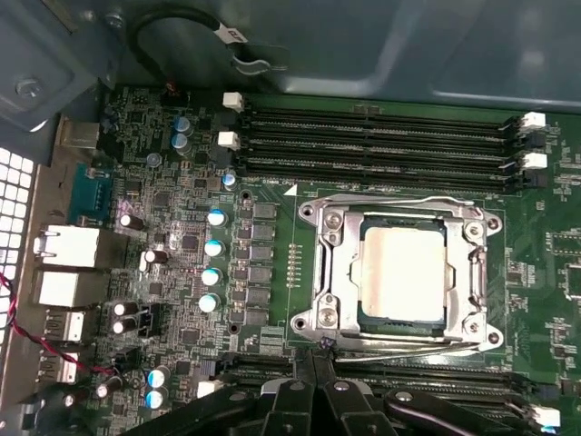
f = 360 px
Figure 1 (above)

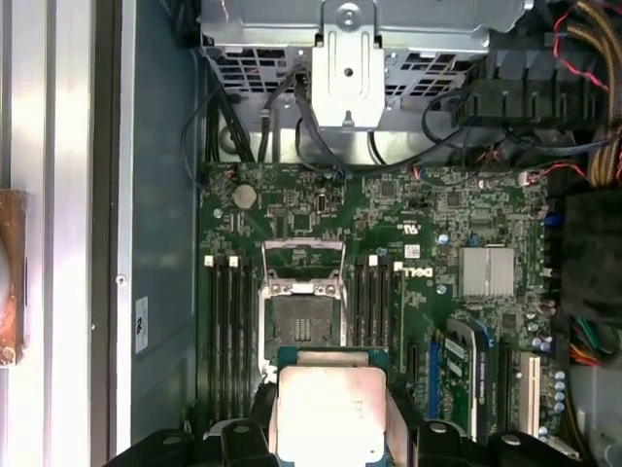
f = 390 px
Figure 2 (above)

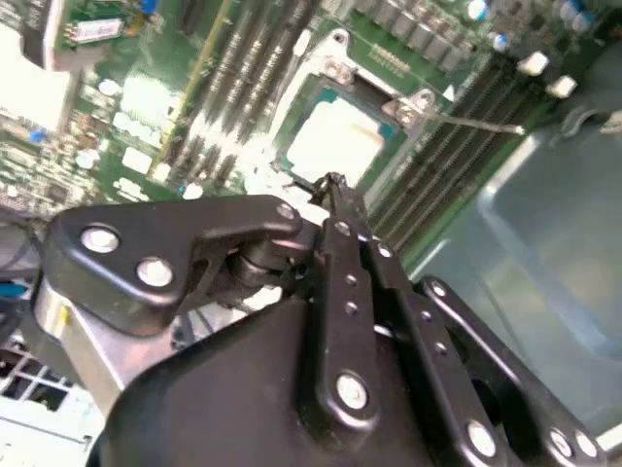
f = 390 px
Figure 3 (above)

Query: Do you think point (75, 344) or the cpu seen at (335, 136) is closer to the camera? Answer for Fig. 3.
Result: point (75, 344)
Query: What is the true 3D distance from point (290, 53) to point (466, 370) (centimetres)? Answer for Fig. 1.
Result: 17.1 centimeters
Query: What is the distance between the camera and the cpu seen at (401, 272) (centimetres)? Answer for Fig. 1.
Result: 17.1 centimeters
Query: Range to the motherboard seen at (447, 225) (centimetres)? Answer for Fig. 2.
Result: 33.6 centimeters
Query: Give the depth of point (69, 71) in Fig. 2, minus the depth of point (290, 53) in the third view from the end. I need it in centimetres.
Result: 18.6 centimeters
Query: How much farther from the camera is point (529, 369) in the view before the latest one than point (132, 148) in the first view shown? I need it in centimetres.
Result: 13.3 centimeters
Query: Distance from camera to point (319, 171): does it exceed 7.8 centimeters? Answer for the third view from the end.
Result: yes
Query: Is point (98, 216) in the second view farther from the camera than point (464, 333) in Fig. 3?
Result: yes
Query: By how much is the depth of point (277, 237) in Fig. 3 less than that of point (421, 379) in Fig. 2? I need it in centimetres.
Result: 22.5 centimeters
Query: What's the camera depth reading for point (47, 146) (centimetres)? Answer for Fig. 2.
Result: 35.0 centimeters
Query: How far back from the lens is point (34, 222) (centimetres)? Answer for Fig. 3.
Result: 24.7 centimeters
